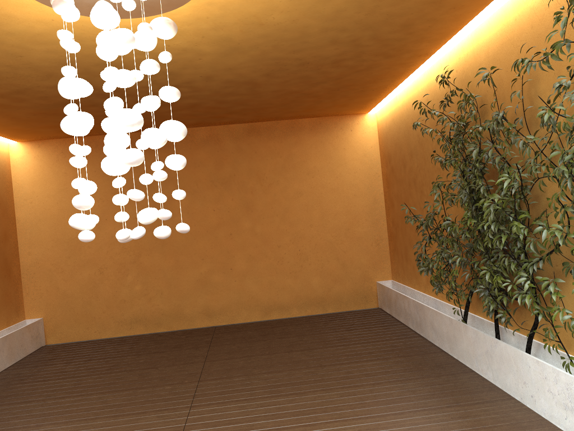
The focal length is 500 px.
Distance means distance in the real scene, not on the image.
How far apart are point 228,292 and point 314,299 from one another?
1320 mm

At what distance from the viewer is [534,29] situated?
3.48 m

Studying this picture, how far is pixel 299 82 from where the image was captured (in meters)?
5.53

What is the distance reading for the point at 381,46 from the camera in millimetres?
4550

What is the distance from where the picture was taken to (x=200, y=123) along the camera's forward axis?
7.25m

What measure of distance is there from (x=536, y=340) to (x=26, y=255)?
22.0 ft

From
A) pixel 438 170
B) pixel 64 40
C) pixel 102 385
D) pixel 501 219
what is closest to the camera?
pixel 64 40

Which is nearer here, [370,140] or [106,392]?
[106,392]

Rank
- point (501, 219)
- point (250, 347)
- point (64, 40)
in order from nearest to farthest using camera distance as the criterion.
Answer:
point (64, 40), point (501, 219), point (250, 347)

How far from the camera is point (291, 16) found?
12.0ft

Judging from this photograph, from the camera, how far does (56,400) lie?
15.5ft

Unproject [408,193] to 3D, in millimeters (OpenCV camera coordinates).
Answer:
(1595, -290, 6504)

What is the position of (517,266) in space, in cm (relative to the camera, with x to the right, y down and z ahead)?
(172, 38, 372)

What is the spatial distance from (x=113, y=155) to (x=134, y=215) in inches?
197

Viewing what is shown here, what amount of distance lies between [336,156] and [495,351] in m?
4.27

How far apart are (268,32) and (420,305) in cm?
347

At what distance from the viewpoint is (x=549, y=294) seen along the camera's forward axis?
361 centimetres

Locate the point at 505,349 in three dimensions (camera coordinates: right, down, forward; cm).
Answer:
(168, 103, 382)

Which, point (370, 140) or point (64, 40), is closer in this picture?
point (64, 40)

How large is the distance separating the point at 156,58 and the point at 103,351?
4051 mm

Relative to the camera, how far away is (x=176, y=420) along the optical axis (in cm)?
394

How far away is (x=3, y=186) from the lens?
7009 mm

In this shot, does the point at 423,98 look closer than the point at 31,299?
Yes
